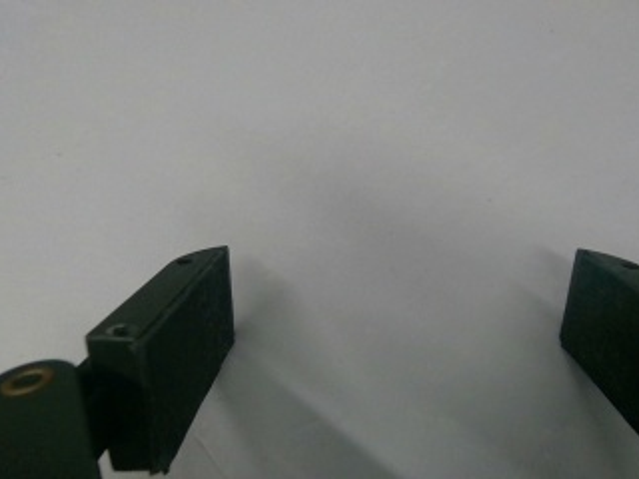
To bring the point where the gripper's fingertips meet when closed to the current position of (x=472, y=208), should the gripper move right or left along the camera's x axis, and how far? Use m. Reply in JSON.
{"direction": "right", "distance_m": 0.024}

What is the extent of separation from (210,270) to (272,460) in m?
0.043

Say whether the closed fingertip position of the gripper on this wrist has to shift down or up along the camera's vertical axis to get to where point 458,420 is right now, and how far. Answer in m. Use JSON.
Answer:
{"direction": "down", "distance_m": 0.032}

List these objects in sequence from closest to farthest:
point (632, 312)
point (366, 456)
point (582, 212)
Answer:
1. point (632, 312)
2. point (366, 456)
3. point (582, 212)

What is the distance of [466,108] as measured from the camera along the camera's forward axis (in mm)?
134

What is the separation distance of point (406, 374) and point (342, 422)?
17mm

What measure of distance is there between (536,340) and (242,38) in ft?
0.452

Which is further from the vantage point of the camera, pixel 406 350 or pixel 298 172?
pixel 298 172

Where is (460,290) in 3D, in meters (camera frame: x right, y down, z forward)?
(0.035, 0.013, 0.105)

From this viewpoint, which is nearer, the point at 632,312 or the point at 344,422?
the point at 632,312

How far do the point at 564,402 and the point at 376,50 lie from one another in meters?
0.123

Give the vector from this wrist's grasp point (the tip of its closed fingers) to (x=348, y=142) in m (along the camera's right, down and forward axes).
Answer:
(-0.009, -0.036, 0.020)

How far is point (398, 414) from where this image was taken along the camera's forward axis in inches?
3.63

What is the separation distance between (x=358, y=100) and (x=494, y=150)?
0.046 m

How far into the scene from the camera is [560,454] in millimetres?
85

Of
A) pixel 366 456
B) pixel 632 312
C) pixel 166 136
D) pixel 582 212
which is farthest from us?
pixel 166 136

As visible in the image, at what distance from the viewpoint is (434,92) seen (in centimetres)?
13.9

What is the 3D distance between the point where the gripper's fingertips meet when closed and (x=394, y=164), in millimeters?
32

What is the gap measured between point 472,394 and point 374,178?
6.3 centimetres

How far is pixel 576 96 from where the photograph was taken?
13.4 centimetres

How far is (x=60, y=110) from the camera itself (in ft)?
0.479

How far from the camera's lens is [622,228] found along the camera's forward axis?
0.109 m

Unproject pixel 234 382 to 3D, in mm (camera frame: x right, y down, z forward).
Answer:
(-19, 32, 99)

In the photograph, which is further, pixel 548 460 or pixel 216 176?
pixel 216 176

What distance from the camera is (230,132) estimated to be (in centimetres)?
13.6

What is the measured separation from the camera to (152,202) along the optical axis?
0.125m

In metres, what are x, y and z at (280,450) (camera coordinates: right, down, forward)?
(-0.008, 0.044, 0.091)
